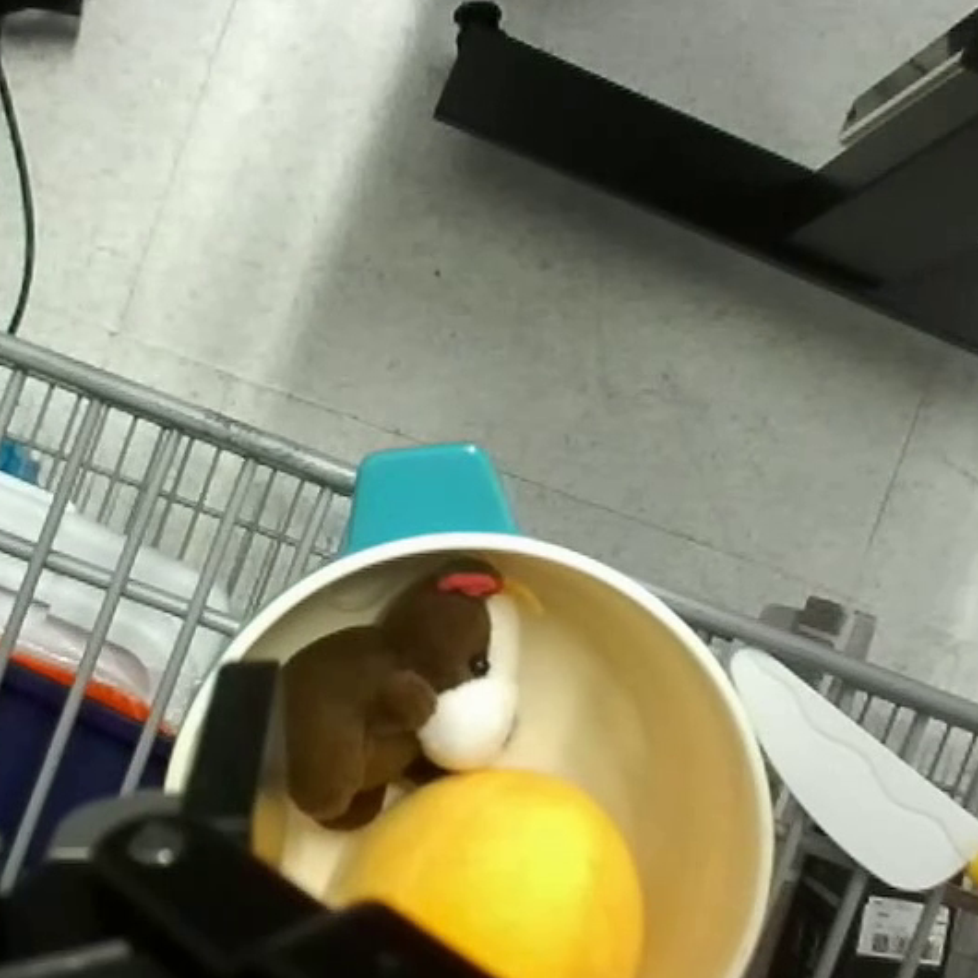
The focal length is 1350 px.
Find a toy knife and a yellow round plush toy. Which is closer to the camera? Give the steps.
Toy knife: at (910, 836), depth ≈ 33.3 cm
Yellow round plush toy: at (493, 855), depth ≈ 27.7 cm
Depths: 27.7 < 33.3
Closer: yellow round plush toy
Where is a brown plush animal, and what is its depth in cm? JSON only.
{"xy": [403, 683], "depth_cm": 28.2}
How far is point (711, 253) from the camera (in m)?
1.050
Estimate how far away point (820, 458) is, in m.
1.060
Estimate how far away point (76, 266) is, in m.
1.036
